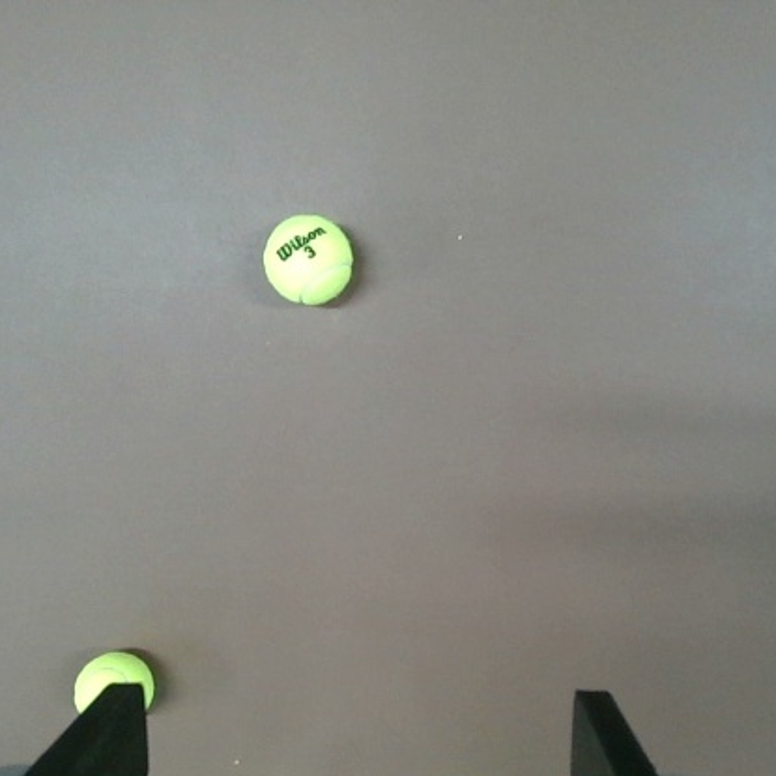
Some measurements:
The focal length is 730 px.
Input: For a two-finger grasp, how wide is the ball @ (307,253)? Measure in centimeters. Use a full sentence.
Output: The physical width of the ball @ (307,253) comes out to 6.7 cm.
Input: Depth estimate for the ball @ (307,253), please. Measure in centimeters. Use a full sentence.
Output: Relative to the camera, the ball @ (307,253) sits at a depth of 54.6 cm.
